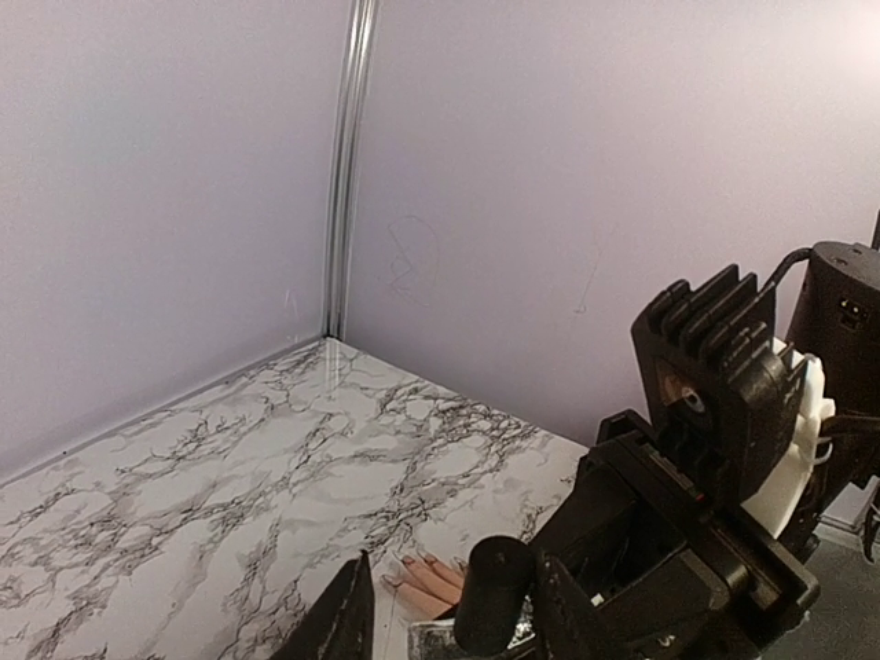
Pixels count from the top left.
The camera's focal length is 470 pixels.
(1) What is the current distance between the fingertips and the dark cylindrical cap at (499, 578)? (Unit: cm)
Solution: 1.1 centimeters.
